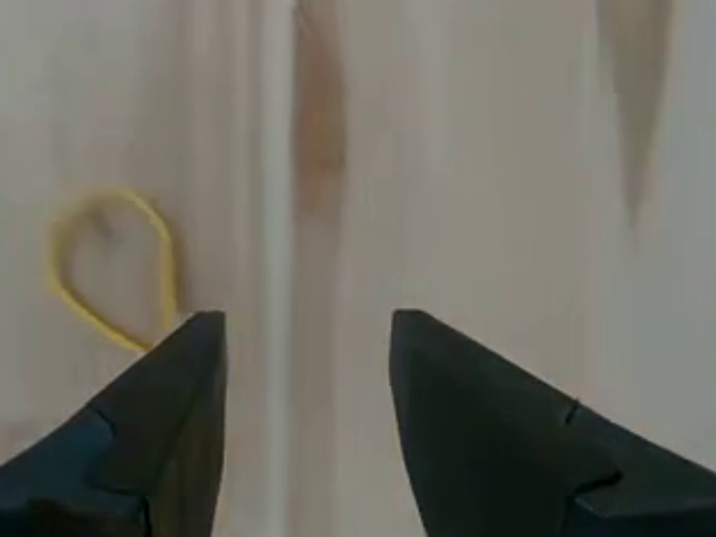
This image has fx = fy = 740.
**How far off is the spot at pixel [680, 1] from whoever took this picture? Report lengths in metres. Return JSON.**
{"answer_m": 0.243}

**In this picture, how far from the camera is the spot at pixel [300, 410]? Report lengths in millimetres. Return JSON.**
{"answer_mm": 207}

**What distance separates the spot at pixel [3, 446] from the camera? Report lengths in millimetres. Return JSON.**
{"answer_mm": 183}

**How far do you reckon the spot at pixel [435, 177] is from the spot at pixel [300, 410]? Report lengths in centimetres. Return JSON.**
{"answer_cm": 7.7}

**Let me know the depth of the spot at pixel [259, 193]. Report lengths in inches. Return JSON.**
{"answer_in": 8.0}

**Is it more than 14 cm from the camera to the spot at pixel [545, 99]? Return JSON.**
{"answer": true}

